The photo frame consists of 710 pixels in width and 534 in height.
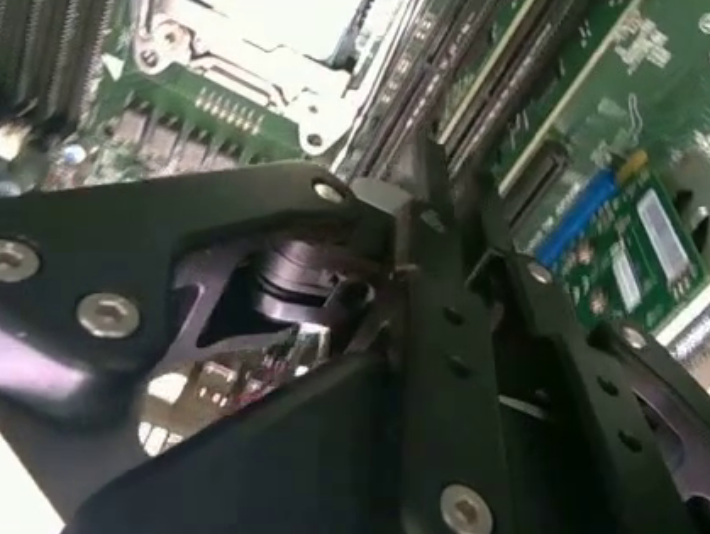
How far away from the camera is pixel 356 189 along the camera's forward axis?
0.136 meters

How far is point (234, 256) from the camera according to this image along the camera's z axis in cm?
10.0

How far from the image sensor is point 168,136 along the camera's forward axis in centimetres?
22.0

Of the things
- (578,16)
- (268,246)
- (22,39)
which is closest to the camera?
(268,246)

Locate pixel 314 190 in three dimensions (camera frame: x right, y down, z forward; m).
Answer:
(-0.007, -0.013, 0.116)

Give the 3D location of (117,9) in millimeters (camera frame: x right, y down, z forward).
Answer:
(-70, -76, 198)

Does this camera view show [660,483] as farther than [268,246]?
No

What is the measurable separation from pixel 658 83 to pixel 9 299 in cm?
17.9

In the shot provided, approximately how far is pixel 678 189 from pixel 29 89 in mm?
197

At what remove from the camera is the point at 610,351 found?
0.384 ft

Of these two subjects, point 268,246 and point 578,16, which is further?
point 578,16

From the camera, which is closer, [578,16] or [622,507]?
[622,507]

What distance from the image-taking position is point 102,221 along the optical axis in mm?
87

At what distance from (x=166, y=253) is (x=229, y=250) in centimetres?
1.2

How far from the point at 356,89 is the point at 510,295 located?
0.336ft

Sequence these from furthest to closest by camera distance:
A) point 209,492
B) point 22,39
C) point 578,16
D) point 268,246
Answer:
point 22,39 → point 578,16 → point 268,246 → point 209,492

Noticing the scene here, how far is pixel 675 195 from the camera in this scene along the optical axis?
0.173m

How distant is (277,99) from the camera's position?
8.03 inches

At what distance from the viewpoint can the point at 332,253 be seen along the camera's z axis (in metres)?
0.114

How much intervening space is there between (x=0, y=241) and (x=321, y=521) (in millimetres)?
47

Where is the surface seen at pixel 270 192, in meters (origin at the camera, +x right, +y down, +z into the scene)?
(-0.014, -0.012, 0.110)

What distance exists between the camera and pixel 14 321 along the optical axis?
6.9 cm

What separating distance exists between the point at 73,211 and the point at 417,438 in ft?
0.168
